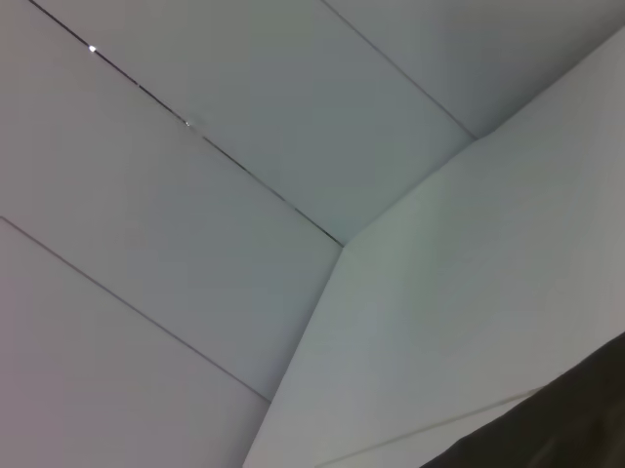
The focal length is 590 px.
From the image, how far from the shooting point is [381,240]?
1130 millimetres

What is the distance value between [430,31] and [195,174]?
50.9 cm

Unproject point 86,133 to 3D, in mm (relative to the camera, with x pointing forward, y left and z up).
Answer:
(1079, 419, 187)

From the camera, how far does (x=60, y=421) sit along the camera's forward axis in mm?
893

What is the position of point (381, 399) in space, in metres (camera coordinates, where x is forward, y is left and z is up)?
(0.712, -0.076, -0.197)

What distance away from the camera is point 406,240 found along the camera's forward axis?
39.99 inches

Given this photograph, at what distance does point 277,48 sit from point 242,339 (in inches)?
21.00

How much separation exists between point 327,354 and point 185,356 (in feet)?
0.84

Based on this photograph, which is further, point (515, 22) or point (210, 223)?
point (210, 223)

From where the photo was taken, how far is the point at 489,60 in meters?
0.98

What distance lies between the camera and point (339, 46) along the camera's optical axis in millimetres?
1020

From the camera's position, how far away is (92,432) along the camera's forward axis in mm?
909

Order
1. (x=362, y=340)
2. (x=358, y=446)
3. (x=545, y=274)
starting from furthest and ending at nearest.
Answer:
(x=362, y=340) → (x=358, y=446) → (x=545, y=274)

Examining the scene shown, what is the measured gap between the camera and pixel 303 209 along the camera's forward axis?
1.25 meters

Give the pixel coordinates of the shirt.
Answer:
(557, 420)

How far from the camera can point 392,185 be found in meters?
1.18

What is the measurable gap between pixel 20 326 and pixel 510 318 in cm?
73.1

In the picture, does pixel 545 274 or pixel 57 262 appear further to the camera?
pixel 57 262
